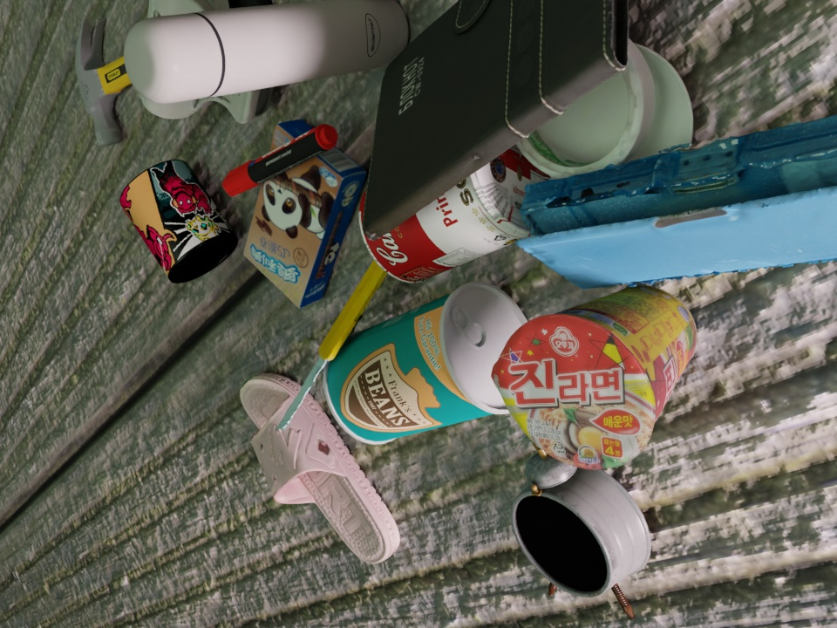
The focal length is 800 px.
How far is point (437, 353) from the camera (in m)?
0.59
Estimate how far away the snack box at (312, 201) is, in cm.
73.0
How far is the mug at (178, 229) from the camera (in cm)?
84.2
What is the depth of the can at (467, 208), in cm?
57.3
